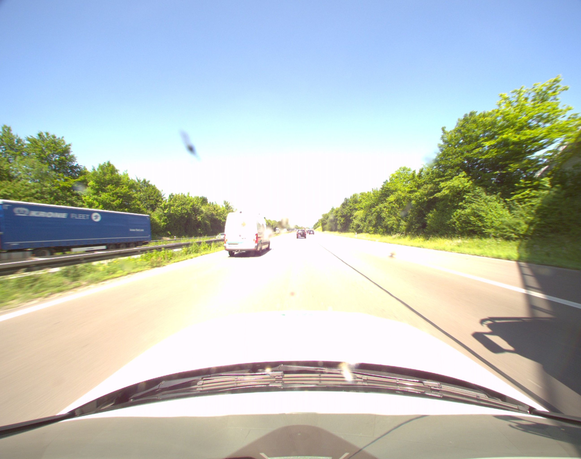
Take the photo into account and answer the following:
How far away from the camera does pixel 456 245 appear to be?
17.1 m

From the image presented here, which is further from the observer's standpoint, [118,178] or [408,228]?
[118,178]

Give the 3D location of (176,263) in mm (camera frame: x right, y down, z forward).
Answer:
(-5696, 1691, 10506)

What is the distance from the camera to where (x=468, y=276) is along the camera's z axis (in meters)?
6.77

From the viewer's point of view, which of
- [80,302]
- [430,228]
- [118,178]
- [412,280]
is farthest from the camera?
[118,178]

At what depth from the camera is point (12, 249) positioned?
46.5 feet

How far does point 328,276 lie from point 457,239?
16301 mm

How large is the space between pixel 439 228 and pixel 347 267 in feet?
56.4

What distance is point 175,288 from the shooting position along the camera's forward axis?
588 cm

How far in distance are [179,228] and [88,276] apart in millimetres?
51810

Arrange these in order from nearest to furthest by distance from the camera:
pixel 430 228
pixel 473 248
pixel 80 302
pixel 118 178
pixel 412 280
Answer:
1. pixel 80 302
2. pixel 412 280
3. pixel 473 248
4. pixel 430 228
5. pixel 118 178

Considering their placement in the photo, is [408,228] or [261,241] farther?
[408,228]

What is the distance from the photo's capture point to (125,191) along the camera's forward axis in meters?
35.0

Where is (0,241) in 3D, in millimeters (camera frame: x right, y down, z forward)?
(-18421, 824, 13615)

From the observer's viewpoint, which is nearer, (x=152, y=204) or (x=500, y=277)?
(x=500, y=277)

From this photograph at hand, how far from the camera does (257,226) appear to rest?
12.7 metres

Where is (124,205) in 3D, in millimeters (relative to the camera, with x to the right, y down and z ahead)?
(-29656, -3935, 37850)

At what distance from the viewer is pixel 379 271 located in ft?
25.3

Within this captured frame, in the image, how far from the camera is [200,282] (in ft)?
21.2

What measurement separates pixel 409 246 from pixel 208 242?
1743 centimetres

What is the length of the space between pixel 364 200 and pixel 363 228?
6.33 m

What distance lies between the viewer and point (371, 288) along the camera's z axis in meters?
5.71

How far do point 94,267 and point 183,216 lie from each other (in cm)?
4877
